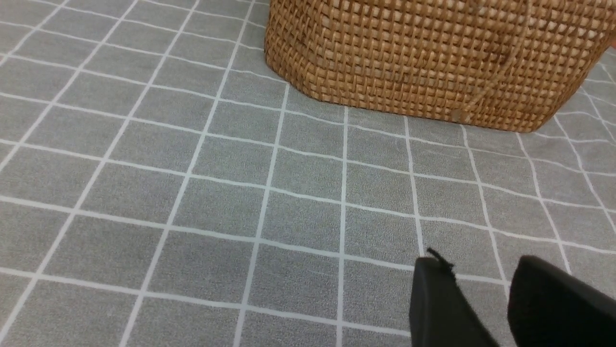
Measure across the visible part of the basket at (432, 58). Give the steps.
True span ≈ 24.3 cm
Edges: (268, 66), (593, 66)
Span in pixels = 593 - 268 = 325 px
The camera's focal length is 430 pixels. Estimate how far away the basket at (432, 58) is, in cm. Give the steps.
Depth = focal length * true span / span in pixels = 430 * 24.3 / 325 = 32.2 cm
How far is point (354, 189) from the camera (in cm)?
27.8
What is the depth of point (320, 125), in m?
0.315
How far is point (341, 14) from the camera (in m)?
0.288
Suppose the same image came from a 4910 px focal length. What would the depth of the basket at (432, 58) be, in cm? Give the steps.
Depth = focal length * true span / span in pixels = 4910 * 24.3 / 325 = 367.1 cm
